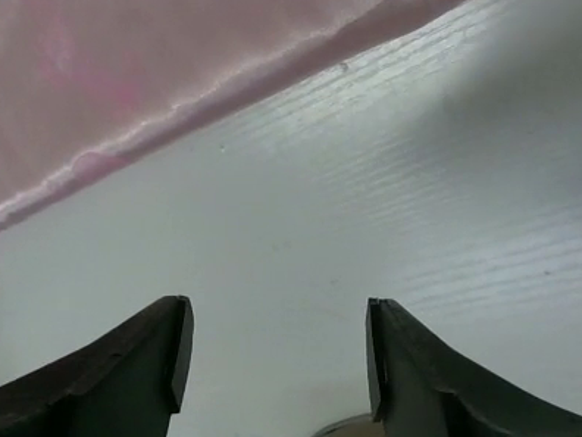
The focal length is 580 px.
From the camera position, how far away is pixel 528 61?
0.158 m

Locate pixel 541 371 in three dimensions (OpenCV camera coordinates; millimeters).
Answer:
(89, 54, 200)

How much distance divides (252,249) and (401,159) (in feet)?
0.269

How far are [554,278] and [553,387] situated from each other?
4.6 centimetres

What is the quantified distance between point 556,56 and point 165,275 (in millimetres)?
196

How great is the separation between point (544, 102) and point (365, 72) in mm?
54

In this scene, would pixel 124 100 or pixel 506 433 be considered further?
pixel 124 100

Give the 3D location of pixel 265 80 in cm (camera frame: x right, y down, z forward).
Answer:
(-0.9, -4.8, 20.2)

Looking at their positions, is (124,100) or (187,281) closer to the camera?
(124,100)

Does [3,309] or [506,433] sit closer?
[506,433]

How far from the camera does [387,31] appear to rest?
174 mm

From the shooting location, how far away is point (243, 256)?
9.81 inches

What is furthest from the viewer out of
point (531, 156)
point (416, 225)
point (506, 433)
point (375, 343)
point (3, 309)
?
point (3, 309)

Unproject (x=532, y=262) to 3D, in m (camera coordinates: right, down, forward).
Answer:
(0.078, 0.014, 0.184)

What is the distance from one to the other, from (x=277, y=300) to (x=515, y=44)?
14.3cm

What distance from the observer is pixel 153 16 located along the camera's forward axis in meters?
0.205

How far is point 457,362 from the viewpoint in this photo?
9.8 centimetres

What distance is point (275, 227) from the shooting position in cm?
23.2

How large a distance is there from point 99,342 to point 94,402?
23 millimetres

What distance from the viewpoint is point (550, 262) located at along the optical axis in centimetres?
18.1

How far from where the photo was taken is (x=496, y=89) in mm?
166

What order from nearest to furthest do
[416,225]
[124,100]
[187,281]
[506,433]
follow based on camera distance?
[506,433], [416,225], [124,100], [187,281]

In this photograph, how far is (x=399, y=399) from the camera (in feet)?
0.373
